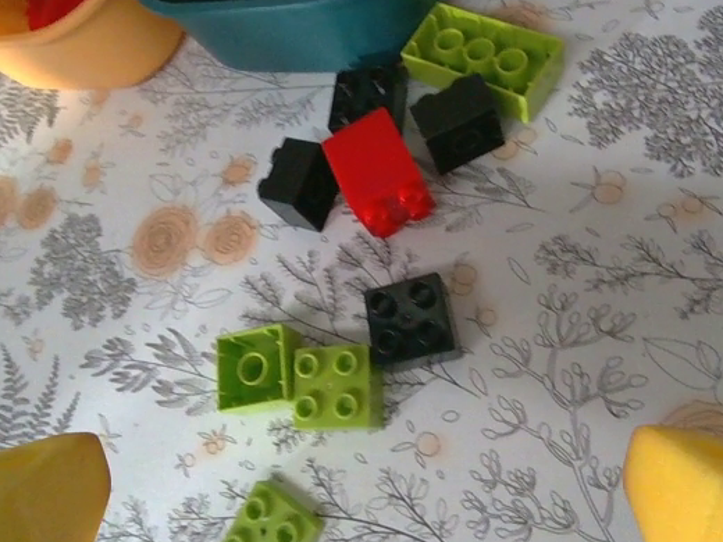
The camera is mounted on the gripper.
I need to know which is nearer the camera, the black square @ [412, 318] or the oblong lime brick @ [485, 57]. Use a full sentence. Between the black square @ [412, 318] and the oblong lime brick @ [485, 57], the one more in the foreground is the black square.
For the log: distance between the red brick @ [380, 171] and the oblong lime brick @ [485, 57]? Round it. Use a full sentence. The segment joining the red brick @ [380, 171] and the oblong lime brick @ [485, 57] has a length of 8 centimeters.
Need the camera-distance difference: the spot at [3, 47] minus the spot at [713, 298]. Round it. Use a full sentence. Along the optical axis, the spot at [3, 47] is offset behind the spot at [713, 298] by 9 centimeters.
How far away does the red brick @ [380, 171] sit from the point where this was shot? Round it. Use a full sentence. The depth of the red brick @ [380, 171] is 22 centimeters.
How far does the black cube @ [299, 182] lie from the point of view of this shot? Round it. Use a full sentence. From the lens, the black cube @ [299, 182] is about 23 centimeters away.
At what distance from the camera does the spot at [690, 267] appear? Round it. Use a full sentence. Looking through the camera, the spot at [690, 267] is about 20 centimeters away.
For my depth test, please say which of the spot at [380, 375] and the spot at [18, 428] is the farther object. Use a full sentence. Of the spot at [380, 375] and the spot at [18, 428], the more remote from the camera is the spot at [18, 428].
